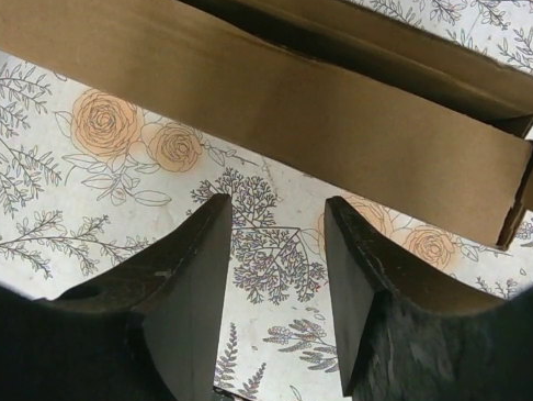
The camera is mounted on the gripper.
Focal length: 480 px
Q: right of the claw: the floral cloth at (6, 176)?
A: no
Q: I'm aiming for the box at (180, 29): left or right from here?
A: left
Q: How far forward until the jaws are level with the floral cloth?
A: ~74 mm
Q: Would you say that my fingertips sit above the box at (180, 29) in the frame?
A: no
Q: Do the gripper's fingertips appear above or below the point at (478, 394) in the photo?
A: above
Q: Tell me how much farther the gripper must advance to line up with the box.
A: ~21 mm
